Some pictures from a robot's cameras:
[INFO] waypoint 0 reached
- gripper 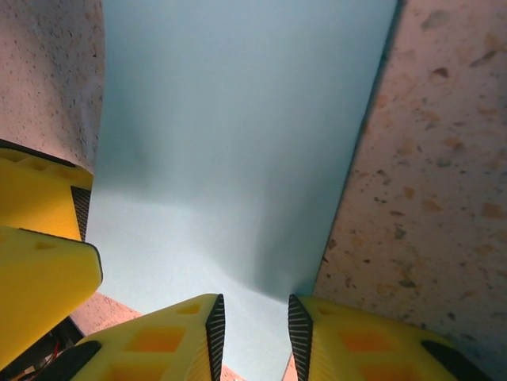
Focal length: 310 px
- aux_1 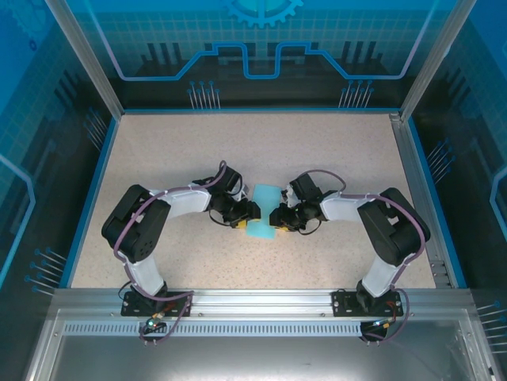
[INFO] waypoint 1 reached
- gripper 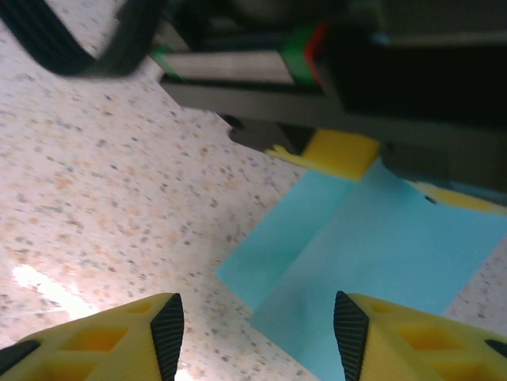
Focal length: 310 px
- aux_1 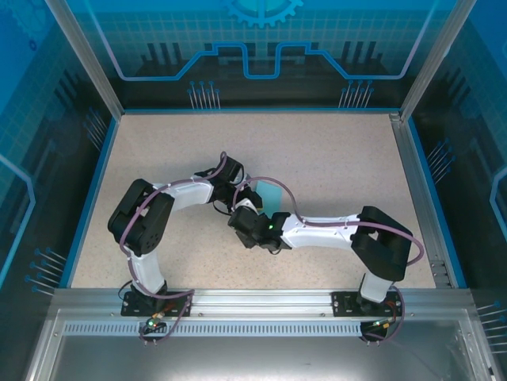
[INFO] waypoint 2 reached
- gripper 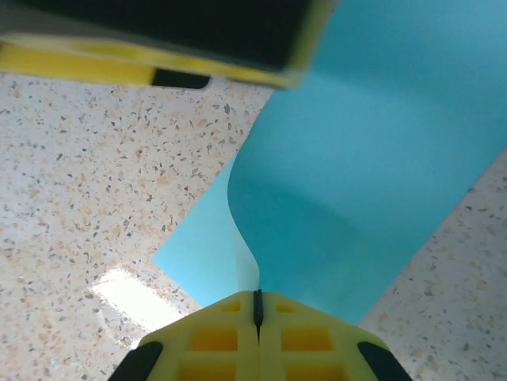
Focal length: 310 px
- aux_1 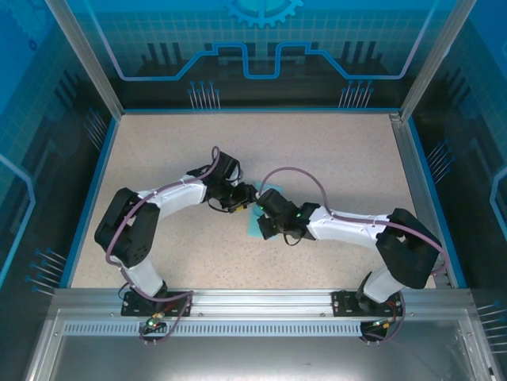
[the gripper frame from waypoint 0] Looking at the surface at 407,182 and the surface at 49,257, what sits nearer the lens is the surface at 407,182.
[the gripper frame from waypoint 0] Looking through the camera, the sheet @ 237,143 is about 0.086 m away.
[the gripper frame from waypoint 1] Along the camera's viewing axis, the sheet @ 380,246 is 0.143 m out.
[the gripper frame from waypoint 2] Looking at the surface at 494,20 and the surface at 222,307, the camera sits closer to the surface at 222,307.
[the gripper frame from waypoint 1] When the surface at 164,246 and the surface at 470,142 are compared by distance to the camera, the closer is the surface at 470,142.
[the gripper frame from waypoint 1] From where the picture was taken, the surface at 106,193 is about 0.140 m away.
